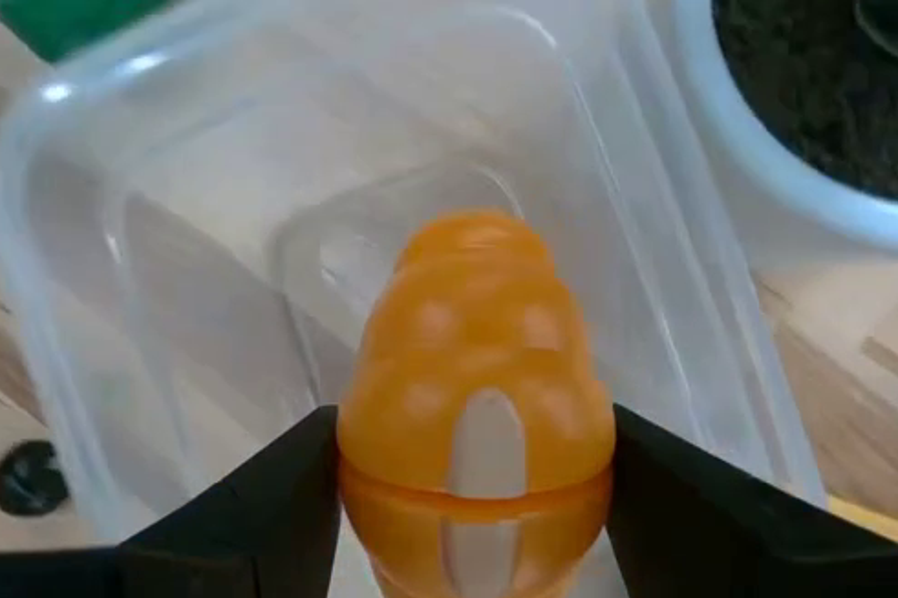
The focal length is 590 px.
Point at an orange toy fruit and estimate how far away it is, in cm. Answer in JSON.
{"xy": [474, 410], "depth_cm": 7.8}
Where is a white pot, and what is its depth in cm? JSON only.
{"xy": [800, 200], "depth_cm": 10.3}
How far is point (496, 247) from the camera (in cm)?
9.5
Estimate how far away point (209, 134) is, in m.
0.189
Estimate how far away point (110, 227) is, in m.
0.195
